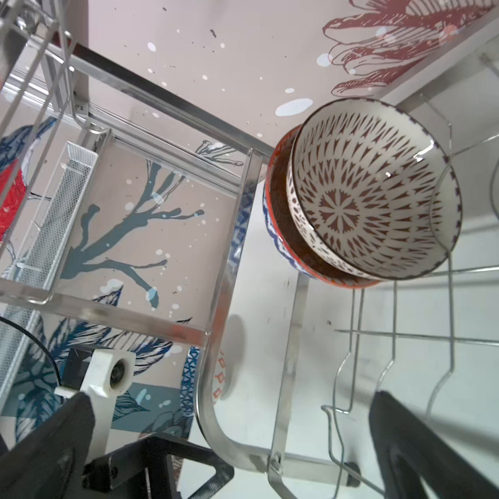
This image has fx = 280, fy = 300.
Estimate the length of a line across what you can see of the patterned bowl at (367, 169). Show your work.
True span ≈ 11.4 cm
Opposite edges: (356, 275), (394, 107)
Span in the image = √((394 - 356)² + (275 - 107)²) = 172 px
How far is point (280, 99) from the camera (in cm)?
44.7
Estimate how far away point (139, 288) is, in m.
0.60
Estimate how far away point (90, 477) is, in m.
0.20
